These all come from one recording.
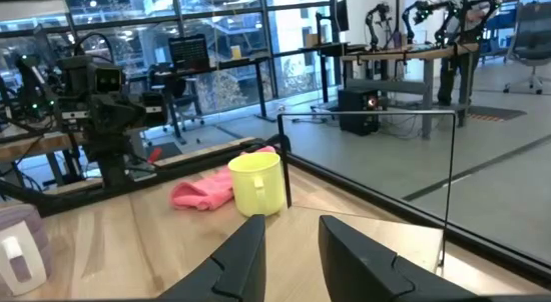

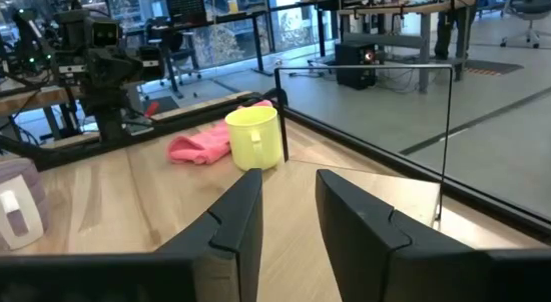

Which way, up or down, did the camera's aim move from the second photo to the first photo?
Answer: up
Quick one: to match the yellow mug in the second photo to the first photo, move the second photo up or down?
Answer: down
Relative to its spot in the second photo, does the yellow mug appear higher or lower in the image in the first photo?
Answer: lower
